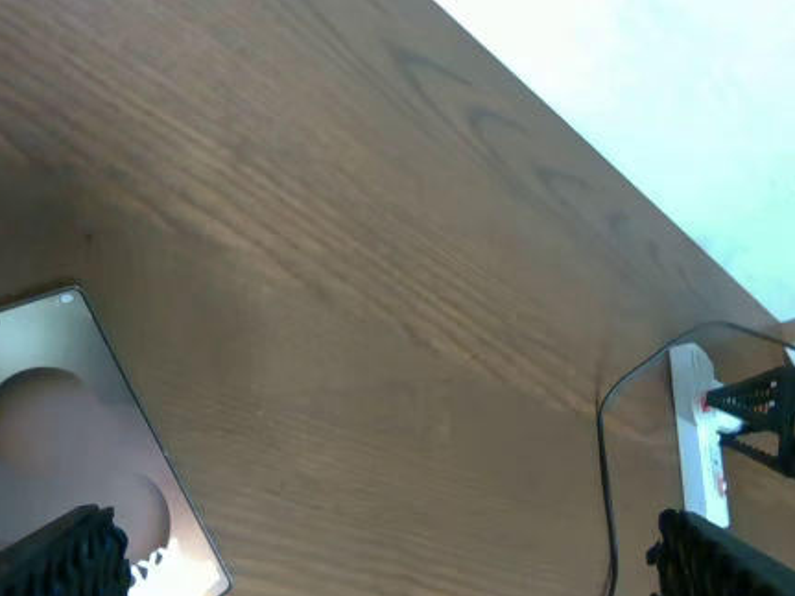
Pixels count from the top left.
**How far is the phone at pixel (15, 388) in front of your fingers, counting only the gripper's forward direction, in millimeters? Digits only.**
144

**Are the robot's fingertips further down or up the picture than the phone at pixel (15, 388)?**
down

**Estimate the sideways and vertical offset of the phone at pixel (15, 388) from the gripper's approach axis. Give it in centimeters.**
left by 16.4 / down by 6.0

